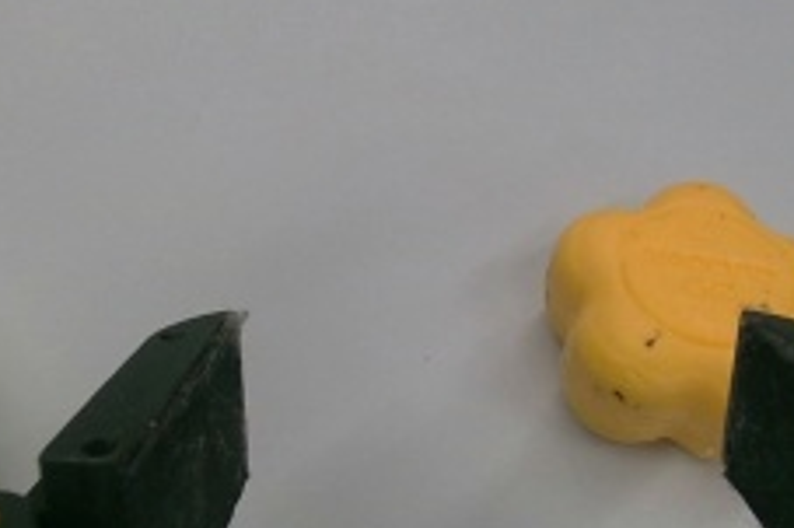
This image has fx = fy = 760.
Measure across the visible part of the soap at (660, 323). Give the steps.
Actual size: about 6.1 cm
Edge pixels: (575, 414), (758, 220)
Size in the image = sqrt((758 - 575)^2 + (414 - 220)^2) = 267 px
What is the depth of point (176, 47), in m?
0.262
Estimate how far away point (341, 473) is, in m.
0.173
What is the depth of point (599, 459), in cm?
17.5
